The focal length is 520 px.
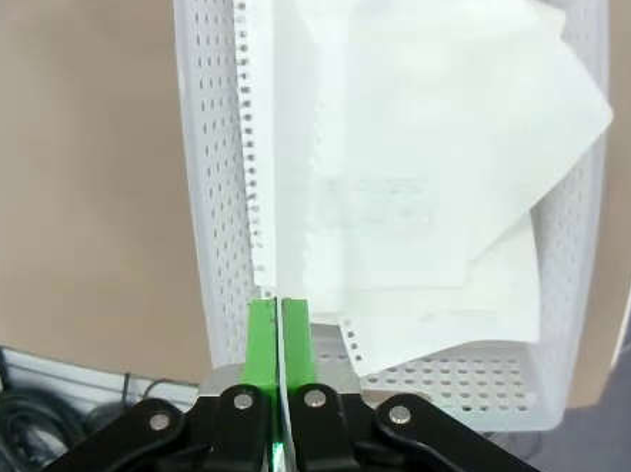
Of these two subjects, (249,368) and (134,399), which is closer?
(249,368)

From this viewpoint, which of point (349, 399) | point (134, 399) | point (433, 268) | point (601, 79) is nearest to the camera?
point (349, 399)

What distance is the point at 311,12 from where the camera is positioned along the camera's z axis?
279 millimetres

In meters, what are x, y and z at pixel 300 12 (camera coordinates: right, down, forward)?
(-0.009, -0.128, 0.279)

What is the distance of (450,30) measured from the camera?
258 mm

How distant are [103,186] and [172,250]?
70mm

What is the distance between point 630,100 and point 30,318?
19.93 inches

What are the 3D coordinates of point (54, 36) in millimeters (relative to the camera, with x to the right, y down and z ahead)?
(-191, -144, 327)

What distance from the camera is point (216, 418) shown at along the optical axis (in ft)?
0.330

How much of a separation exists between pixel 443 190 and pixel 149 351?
266mm

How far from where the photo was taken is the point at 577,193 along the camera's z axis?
24.4 centimetres

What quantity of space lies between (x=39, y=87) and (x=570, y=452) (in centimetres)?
169.3

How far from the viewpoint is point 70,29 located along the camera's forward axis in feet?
1.060

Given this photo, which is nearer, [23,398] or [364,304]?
[364,304]

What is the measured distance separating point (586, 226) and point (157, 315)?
0.309 meters

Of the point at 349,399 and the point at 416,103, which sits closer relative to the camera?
the point at 349,399

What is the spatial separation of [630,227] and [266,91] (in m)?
0.252

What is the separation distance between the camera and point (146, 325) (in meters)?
0.397

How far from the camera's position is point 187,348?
396 millimetres

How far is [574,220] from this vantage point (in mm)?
250

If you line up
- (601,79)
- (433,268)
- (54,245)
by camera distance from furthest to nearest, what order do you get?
(54,245)
(433,268)
(601,79)

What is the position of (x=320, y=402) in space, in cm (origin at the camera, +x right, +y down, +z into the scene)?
(0.1, 3.5, 10.5)

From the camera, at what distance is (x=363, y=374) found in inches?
13.05
